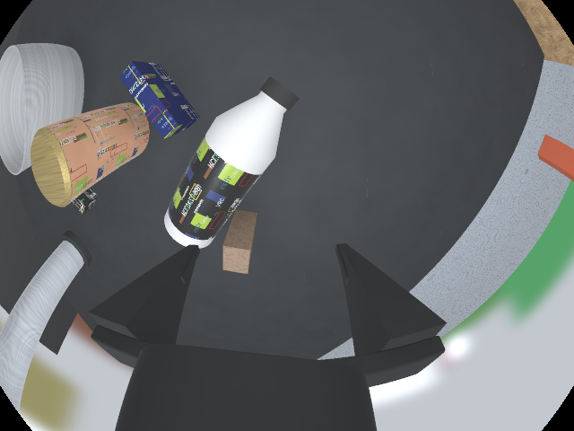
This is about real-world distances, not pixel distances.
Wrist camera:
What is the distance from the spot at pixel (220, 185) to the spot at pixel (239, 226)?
Roughly 7 cm

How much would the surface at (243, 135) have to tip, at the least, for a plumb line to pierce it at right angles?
Roughly 28°

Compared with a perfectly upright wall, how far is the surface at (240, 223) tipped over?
Roughly 0°

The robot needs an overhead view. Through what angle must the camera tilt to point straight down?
Roughly 33°

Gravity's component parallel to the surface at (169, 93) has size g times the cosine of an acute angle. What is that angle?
Roughly 0°

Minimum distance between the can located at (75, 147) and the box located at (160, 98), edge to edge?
Roughly 3 cm

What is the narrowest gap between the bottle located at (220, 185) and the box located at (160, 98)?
Roughly 2 cm

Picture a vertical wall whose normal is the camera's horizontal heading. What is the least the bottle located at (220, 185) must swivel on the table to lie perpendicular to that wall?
Roughly 40°

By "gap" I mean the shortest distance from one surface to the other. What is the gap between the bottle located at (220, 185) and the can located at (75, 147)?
Roughly 6 cm

